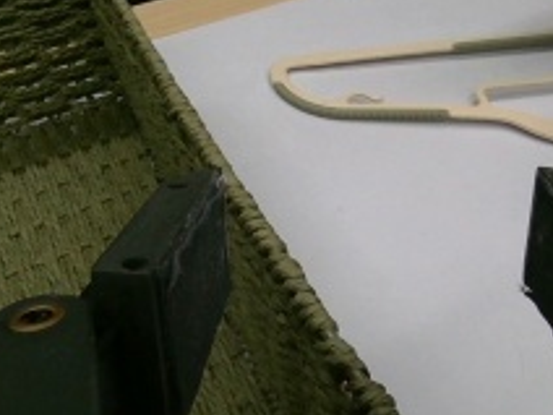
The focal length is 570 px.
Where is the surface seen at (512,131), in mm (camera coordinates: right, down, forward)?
(152, -49, 350)

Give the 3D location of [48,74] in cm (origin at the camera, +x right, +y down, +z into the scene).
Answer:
(-13.6, -8.0, 36.0)

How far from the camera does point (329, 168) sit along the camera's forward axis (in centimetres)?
34.0

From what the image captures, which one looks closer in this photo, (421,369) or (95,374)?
(95,374)

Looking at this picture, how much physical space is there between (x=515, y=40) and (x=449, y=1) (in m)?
0.080

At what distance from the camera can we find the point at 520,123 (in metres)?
0.348

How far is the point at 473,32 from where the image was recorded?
1.413ft

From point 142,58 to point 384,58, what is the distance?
0.233 m

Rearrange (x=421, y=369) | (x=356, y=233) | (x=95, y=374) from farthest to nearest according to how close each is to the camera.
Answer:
(x=356, y=233), (x=421, y=369), (x=95, y=374)

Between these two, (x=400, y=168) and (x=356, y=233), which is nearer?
(x=356, y=233)

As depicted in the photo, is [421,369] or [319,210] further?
[319,210]

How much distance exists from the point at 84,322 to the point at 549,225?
74 millimetres

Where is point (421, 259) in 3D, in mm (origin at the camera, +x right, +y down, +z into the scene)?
(76, 27, 289)

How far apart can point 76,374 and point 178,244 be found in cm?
2.4

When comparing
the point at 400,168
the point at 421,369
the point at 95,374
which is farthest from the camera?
the point at 400,168

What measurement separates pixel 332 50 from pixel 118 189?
195 millimetres

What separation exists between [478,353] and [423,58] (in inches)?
9.50

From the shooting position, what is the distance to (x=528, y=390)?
236 millimetres

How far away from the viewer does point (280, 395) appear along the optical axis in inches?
8.15

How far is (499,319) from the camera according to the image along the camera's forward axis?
26.1 centimetres

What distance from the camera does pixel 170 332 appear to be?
7.9cm

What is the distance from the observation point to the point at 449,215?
308mm

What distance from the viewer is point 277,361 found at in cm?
18.4
